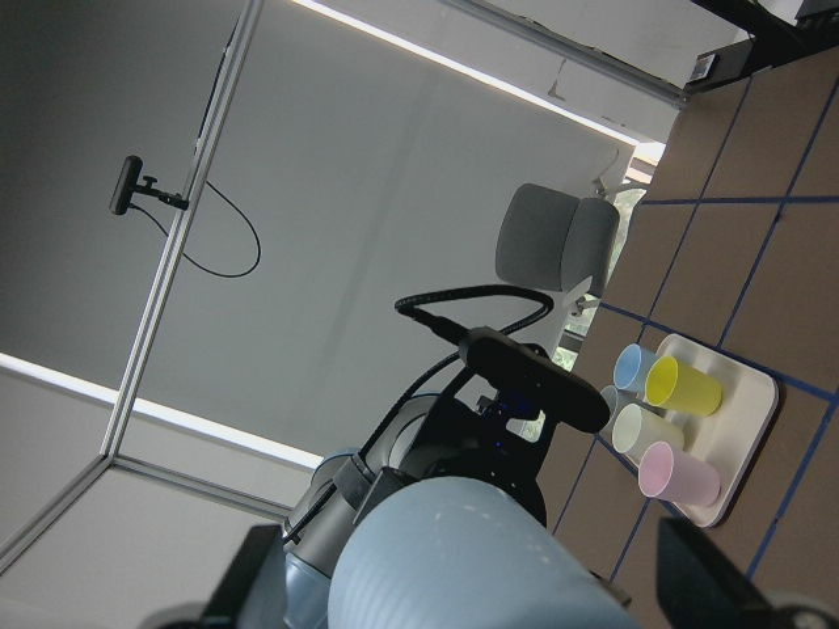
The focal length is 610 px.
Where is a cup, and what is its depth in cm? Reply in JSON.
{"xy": [671, 475], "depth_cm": 78.3}
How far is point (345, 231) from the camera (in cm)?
234.6
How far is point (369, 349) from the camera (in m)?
2.416
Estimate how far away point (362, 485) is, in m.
0.426
